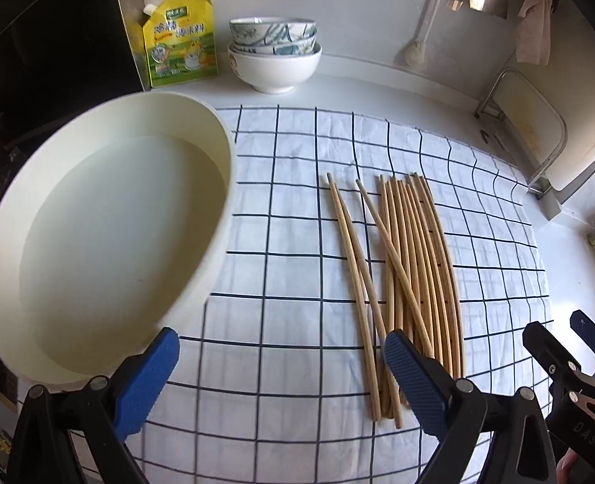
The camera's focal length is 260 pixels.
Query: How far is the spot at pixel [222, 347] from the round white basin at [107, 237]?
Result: 14.5 centimetres
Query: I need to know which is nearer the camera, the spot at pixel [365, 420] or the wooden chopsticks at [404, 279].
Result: The spot at pixel [365, 420]
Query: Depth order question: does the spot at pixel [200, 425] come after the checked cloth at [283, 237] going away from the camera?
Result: No
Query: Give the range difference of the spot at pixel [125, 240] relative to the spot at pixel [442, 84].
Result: -19.7 centimetres
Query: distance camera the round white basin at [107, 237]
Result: 18.7 centimetres
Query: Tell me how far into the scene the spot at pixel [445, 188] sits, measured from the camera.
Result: 28.9 centimetres
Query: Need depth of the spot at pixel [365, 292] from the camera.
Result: 21.4 centimetres
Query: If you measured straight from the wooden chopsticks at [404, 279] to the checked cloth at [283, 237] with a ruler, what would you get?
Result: 11.5 centimetres
